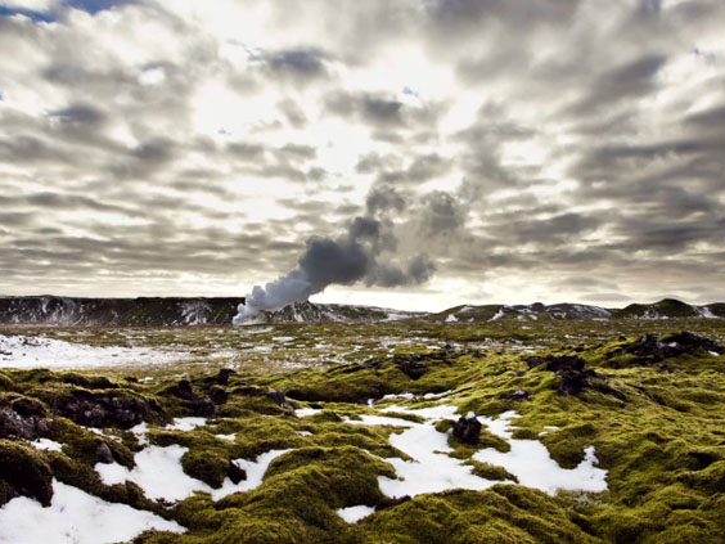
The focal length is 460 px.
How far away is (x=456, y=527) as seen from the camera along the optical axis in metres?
13.9

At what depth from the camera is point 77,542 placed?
10547 mm

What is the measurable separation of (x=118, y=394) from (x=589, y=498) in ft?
65.1

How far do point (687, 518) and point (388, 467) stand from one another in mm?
9689

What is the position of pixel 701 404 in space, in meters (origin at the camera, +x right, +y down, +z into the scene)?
(23.38, 9.26, 34.16)

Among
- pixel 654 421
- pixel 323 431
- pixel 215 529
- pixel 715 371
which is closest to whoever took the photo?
pixel 215 529

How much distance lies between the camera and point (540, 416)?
2953cm

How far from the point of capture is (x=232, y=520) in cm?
1280

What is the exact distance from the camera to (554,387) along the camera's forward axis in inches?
1380

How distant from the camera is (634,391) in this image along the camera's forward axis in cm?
3535

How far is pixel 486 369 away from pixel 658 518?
1475 inches

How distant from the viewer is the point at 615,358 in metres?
56.8

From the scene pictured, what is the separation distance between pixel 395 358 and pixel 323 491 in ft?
168

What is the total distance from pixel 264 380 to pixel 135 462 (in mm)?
43523

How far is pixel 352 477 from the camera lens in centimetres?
1654

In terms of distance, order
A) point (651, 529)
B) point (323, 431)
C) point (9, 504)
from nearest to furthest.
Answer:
point (9, 504) < point (651, 529) < point (323, 431)

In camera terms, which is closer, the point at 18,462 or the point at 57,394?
the point at 18,462

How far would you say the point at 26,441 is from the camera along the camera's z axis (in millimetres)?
13162

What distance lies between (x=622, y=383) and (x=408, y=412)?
55.3ft

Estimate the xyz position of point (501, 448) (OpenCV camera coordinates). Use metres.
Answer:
(7.00, 9.02, 24.20)

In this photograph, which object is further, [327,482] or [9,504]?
[327,482]

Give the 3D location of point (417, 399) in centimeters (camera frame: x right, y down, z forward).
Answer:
(486, 1179, 4308)
